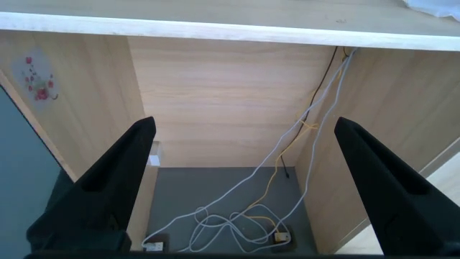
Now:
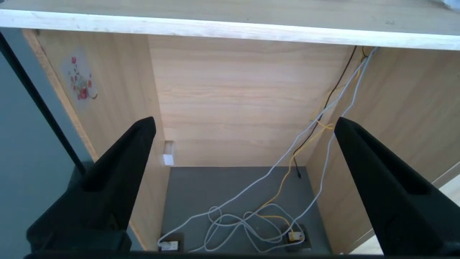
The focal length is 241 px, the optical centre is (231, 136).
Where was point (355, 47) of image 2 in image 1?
[336, 48]
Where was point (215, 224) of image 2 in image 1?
[201, 224]
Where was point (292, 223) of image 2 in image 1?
[277, 223]
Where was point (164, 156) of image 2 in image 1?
[149, 157]
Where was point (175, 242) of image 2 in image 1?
[160, 243]
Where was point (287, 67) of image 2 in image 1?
[270, 68]
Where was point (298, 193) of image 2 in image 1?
[286, 193]
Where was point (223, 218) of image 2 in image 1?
[210, 219]
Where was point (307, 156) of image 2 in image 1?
[295, 156]
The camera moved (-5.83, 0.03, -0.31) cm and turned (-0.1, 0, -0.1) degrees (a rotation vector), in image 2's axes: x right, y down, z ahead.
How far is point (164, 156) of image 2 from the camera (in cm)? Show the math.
Same point in image 1: (149, 157)
Lens distortion: small
Without the rotation = (149, 157) rotated by (0.1, 0, 0.1) degrees = (149, 156)
Shift in x = 149 - 164 = -15 px
Pixels from centre = 149 - 231 = -82 px
Depth = (focal length * move right - pixels from centre * move ahead) / shift = (241 * (-5.83) - (-82) * (-0.31)) / (-15) = (-1405.03 - 25.42) / (-15) = -1430.45 / (-15) = 95.4 cm
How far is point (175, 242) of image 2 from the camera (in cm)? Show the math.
Same point in image 1: (160, 243)
Lens distortion: small
Without the rotation = (160, 243) rotated by (0.1, 0, 0.1) degrees = (160, 242)
Shift in x = 160 - 175 = -15 px
Pixels from centre = 160 - 231 = -71 px
Depth = (focal length * move right - pixels from centre * move ahead) / shift = (241 * (-5.83) - (-71) * (-0.31)) / (-15) = (-1405.03 - 22.01) / (-15) = -1427.04 / (-15) = 95.1 cm
